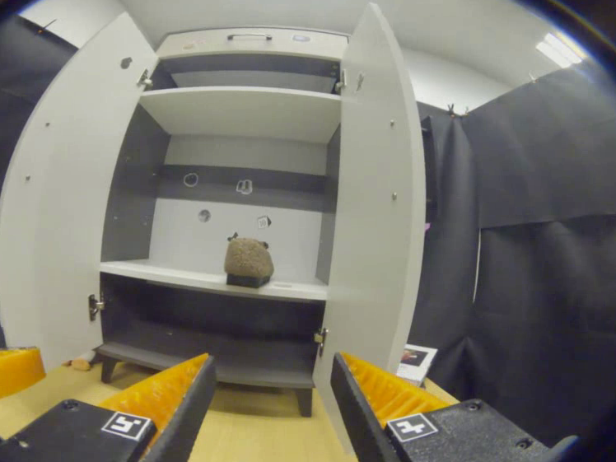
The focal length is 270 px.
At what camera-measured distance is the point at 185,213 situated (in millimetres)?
695

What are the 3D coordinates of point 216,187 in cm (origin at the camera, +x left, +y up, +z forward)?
(25.7, 14.6, 71.1)

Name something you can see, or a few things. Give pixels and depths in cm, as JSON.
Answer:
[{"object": "white shoe cabinet", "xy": [205, 277], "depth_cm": 45.7}, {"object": "small white card", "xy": [413, 357], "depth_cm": 63.4}]

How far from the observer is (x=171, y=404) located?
7.5 centimetres

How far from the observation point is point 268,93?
487 mm

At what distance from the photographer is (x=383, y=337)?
0.229 metres

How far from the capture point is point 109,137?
15.03 inches

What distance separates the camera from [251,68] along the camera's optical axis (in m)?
0.565

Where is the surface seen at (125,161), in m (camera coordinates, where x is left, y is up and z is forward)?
(0.400, 0.193, 0.471)

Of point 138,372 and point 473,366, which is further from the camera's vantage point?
point 473,366

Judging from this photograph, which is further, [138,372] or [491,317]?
[491,317]

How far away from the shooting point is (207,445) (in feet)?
0.901

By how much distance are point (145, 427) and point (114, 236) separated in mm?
568

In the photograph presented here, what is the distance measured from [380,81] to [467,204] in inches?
36.55

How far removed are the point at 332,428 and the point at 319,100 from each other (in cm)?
76.5

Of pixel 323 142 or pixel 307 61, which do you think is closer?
pixel 307 61

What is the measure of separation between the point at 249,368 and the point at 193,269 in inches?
14.85

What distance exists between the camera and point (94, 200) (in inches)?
14.83
